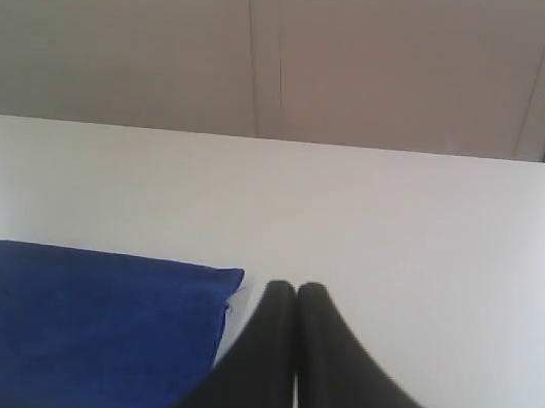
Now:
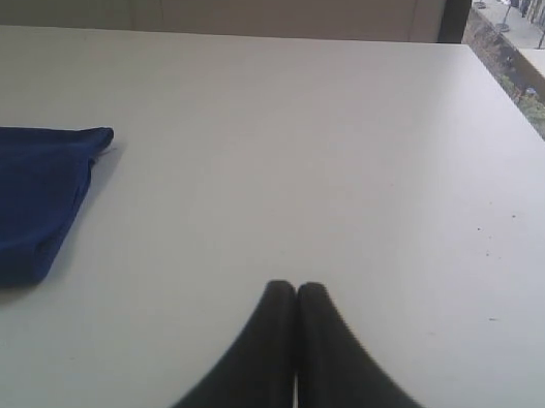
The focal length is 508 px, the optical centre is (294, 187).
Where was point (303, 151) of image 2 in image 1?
[415, 305]
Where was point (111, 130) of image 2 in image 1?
[242, 271]
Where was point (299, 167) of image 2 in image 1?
[411, 326]
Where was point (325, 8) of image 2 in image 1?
[440, 99]
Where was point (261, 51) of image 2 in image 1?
[377, 169]
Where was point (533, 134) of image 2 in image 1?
out of view
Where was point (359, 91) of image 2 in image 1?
[473, 228]
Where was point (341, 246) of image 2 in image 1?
out of view
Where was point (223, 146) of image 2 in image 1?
[340, 291]
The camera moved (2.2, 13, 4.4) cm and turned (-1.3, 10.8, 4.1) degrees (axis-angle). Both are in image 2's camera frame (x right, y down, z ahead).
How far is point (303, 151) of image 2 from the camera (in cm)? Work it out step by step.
Match in image 1: (415, 305)
Lens distortion: small
Without the rotation = (415, 305) rotated by (1.3, -10.8, -4.1) degrees = (324, 285)
Parallax in y = 285 - 151 = 134 px
Pixels from centre = 285 - 187 = 98 px
Depth = (focal length * move down - pixels from centre * move ahead) / parallax = (508 * 13 - 98 * 4.4) / 134 = (6604 - 431.2) / 134 = 6172.8 / 134 = 46.1 cm
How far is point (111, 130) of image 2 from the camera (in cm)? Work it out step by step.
Match in image 1: (242, 271)
Lens distortion: small
Without the rotation = (242, 271) rotated by (1.3, -10.8, -4.1) degrees = (149, 269)
Parallax in y = 269 - 130 = 139 px
Pixels from centre = 269 - 187 = 82 px
Depth = (focal length * move down - pixels from centre * move ahead) / parallax = (508 * 13 - 82 * 4.4) / 139 = (6604 - 360.8) / 139 = 6243.2 / 139 = 44.9 cm
